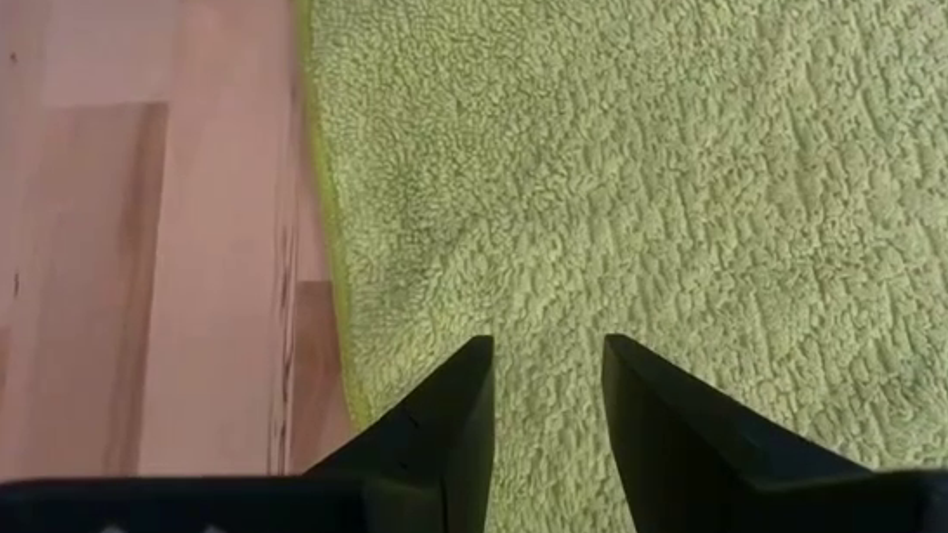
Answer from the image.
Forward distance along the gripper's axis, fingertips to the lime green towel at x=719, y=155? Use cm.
5.6 centimeters
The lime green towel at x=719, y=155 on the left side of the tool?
no
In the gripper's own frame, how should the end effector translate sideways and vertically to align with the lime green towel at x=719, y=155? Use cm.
5.0 centimeters right, 2.9 centimeters up
